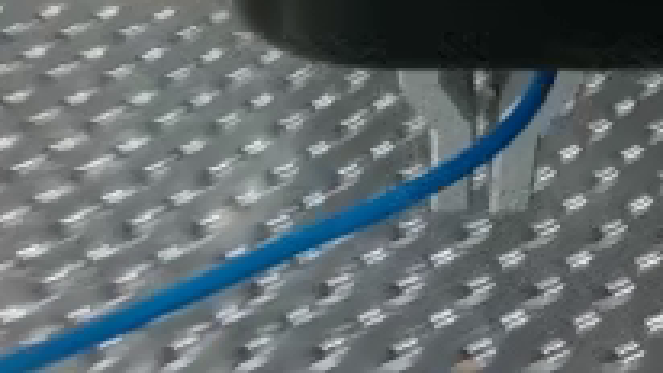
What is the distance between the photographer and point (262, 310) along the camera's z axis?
0.277 metres

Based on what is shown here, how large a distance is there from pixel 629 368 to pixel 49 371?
154mm

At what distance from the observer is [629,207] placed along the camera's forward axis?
289 millimetres

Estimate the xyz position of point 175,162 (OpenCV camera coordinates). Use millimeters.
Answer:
(-49, -8, 310)

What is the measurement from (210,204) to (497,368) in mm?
99

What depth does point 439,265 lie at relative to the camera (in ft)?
0.925

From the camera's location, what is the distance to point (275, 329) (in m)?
0.273

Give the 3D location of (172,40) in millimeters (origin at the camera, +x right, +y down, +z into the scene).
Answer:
(-55, -51, 343)

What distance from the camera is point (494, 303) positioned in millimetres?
274

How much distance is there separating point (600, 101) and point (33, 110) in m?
0.185

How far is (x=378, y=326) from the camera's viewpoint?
27.2 centimetres

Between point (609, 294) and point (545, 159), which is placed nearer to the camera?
point (609, 294)

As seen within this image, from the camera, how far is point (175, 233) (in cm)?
29.4

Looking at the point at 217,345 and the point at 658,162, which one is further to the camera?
the point at 658,162

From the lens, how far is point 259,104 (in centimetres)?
32.2

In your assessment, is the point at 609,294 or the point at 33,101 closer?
the point at 609,294

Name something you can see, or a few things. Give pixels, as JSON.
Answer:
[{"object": "blue cable", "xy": [204, 287]}]

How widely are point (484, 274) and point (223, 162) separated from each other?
0.089 meters
